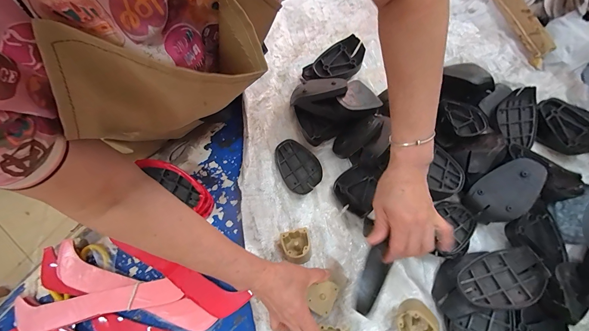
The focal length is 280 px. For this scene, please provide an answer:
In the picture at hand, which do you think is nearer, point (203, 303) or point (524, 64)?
point (203, 303)

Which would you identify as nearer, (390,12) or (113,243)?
(390,12)

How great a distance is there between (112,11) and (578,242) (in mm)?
677

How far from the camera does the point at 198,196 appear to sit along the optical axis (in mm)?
488

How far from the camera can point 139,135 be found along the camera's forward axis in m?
0.461

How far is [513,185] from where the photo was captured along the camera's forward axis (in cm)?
42.6

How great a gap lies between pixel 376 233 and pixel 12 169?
369mm

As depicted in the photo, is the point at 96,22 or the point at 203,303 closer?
the point at 96,22

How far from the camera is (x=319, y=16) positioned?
69.9 centimetres

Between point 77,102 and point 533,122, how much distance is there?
0.700 metres

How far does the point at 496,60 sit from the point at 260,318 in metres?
0.701

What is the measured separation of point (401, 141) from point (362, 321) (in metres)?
0.289

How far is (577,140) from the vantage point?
1.648 ft

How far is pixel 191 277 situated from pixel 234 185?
177 millimetres

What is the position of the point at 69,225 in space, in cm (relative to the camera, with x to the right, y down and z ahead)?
(-95.5, 25.7, 118.0)

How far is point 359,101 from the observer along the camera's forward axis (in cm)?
53.3

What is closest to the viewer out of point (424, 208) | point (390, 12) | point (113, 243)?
point (390, 12)

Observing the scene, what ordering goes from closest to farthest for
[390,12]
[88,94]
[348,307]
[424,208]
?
[88,94] < [390,12] < [424,208] < [348,307]

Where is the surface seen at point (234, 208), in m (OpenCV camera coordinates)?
(-0.114, 0.082, 0.524)

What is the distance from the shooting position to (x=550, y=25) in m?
0.587

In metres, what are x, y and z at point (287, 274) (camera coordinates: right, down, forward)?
(-0.009, 0.155, 0.389)

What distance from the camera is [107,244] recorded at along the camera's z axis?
499 mm

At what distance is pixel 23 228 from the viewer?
3.928ft
